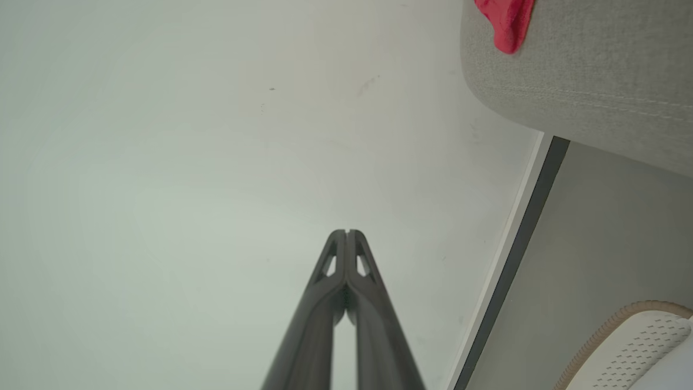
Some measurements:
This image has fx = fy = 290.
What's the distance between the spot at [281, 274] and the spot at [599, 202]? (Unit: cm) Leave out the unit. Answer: 65.9
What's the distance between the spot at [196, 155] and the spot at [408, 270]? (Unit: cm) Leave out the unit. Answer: 51.6
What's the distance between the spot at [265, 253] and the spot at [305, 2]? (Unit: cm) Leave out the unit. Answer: 47.9
